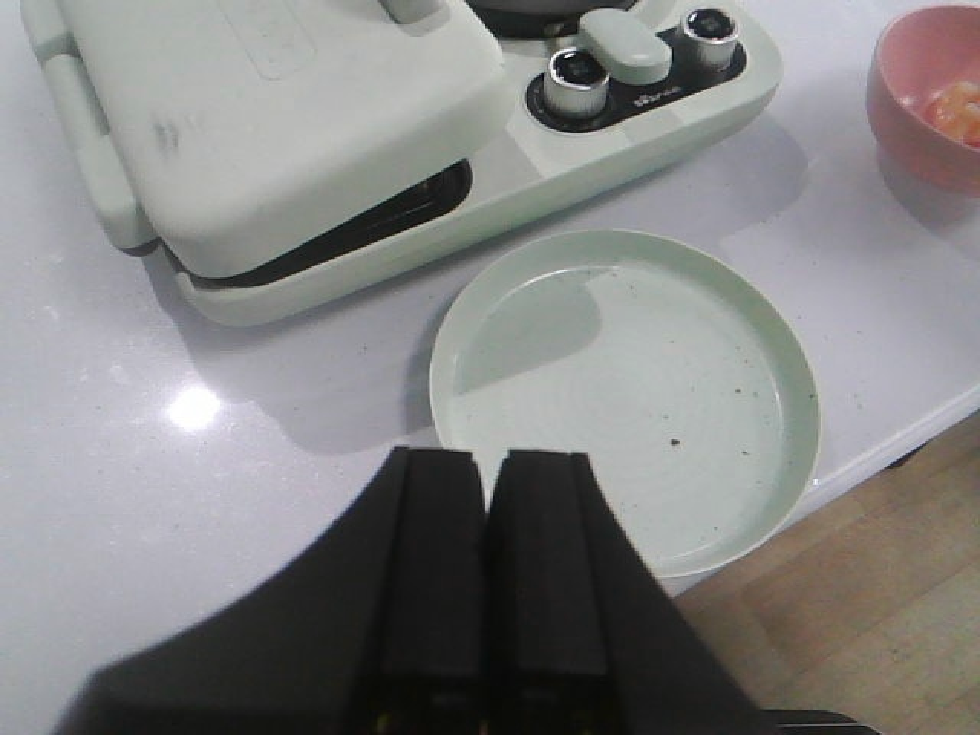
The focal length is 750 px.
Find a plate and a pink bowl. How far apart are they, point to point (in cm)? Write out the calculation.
Plate: at (617, 345), depth ≈ 38.6 cm
Pink bowl: at (927, 52), depth ≈ 46.9 cm
Gap in the image plane ≈ 27.3 cm
Depth gap = 46.9 − 38.6 = 8.3 cm
Distance = √(gap in the image plane² + depth gap²) = √(27.3² + 8.3²) = 28.5 cm
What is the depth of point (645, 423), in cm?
36.4
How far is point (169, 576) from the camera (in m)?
0.324
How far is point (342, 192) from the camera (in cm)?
31.3
